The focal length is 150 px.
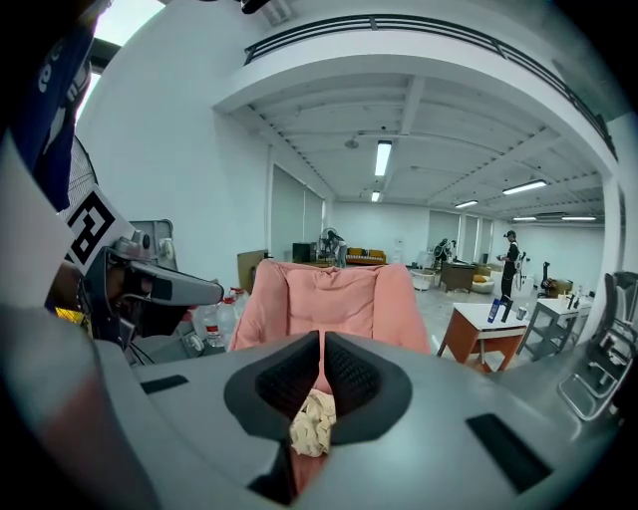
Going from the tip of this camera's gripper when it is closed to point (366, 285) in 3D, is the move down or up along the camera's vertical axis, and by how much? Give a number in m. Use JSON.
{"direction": "down", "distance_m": 0.067}

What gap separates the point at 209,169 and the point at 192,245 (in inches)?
36.69

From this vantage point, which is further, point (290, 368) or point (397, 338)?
point (397, 338)

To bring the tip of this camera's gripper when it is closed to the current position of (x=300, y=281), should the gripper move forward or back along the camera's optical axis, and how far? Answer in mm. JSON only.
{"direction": "forward", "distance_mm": 528}

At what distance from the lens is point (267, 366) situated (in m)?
0.059

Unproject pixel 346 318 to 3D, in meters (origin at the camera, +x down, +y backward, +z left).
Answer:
(0.257, -0.598, -0.112)

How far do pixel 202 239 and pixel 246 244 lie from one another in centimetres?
70.8

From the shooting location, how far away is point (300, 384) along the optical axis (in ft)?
0.255

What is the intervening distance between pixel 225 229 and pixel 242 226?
0.300 meters

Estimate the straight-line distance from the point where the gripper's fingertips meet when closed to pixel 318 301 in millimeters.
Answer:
517

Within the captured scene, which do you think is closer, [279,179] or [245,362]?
[245,362]

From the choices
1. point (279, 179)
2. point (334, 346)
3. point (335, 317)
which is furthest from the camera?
point (279, 179)

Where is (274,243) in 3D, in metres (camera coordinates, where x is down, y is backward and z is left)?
(-0.259, -2.852, 0.876)

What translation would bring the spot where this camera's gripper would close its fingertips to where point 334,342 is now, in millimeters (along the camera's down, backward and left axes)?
(2, 18, -16)

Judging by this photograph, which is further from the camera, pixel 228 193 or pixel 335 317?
pixel 228 193

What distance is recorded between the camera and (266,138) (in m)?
2.117

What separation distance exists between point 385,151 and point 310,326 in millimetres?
2833

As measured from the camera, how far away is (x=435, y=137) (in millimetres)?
1712

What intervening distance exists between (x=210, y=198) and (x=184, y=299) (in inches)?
78.69

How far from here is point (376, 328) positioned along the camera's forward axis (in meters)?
0.552

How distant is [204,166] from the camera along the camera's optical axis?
135.9 cm

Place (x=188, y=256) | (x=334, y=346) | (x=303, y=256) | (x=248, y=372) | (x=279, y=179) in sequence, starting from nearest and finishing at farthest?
(x=248, y=372)
(x=334, y=346)
(x=188, y=256)
(x=279, y=179)
(x=303, y=256)

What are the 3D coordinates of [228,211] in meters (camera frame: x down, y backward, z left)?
(-0.610, -1.802, 1.222)

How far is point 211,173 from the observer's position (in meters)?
1.466

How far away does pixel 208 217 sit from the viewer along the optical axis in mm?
1546

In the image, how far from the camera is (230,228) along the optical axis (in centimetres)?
187.6

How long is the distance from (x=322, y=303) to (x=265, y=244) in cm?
222.3
